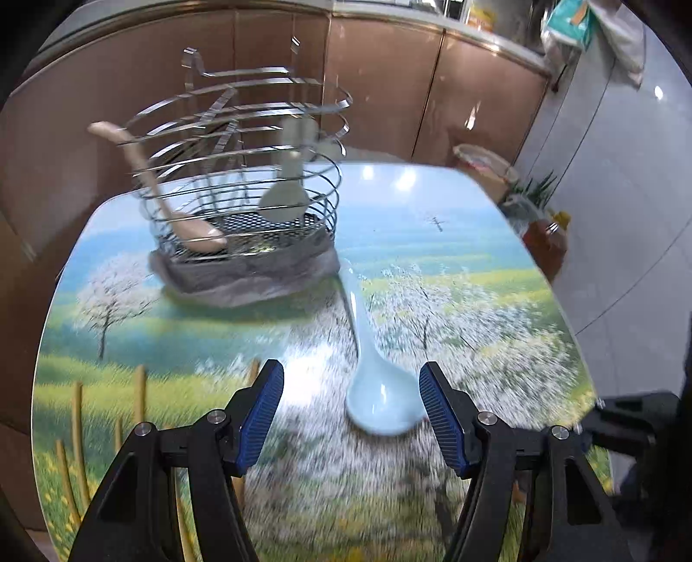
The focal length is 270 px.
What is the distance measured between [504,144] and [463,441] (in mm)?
1185

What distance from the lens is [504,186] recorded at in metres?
0.79

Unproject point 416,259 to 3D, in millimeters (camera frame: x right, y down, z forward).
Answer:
(58, -32, 233)

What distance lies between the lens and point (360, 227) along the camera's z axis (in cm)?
24.7

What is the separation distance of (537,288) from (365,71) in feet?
3.38

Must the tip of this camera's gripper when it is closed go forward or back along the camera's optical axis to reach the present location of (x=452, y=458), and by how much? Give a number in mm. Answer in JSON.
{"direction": "back", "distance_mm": 61}

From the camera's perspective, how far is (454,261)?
0.781 feet

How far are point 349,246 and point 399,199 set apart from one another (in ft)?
0.32

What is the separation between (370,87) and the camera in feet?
2.71

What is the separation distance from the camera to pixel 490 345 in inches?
7.59

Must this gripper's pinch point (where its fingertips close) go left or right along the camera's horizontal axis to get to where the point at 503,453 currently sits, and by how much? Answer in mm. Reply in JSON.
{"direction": "right", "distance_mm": 43}

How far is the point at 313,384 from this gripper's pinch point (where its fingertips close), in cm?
4.6

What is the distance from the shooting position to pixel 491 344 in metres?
0.19

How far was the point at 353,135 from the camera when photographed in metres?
1.04

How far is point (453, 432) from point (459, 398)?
1.6 cm

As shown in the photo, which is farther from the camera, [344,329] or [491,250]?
[491,250]

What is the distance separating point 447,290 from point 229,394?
18.6cm

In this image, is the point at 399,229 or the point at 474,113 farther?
the point at 474,113

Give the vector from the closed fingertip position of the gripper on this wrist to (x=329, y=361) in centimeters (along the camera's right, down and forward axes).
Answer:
(-1.4, 0.9, 4.1)

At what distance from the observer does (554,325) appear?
21.3 cm

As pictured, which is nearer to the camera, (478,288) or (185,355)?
(185,355)

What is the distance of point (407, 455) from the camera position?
0.14 metres

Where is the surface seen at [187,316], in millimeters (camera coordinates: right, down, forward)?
(-124, 17, 173)

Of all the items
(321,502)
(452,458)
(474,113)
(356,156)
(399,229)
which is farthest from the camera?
(356,156)

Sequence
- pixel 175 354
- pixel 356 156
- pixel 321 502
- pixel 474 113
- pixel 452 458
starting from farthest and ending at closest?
pixel 356 156 > pixel 474 113 > pixel 175 354 > pixel 321 502 > pixel 452 458

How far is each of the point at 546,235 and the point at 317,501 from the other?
2.801 ft

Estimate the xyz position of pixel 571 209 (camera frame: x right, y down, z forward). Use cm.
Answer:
(76.3, -29.4, 65.3)
